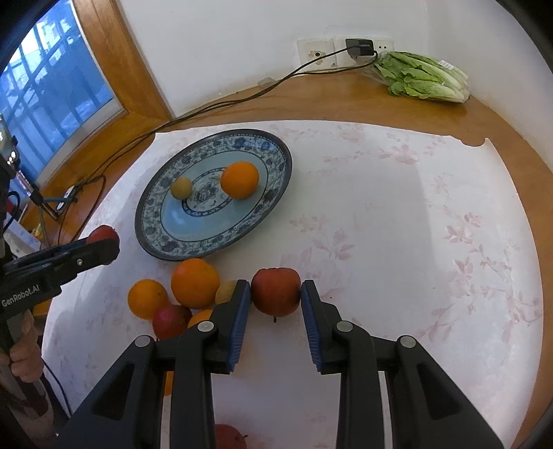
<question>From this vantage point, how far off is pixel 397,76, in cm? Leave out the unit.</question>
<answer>27.5</answer>
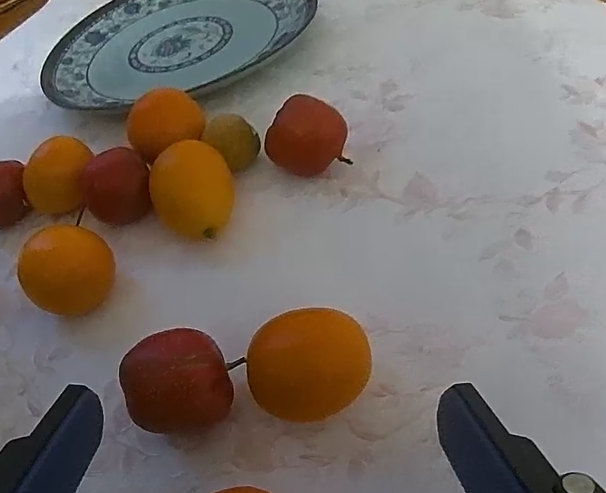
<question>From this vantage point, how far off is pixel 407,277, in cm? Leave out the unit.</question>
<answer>15.9</answer>
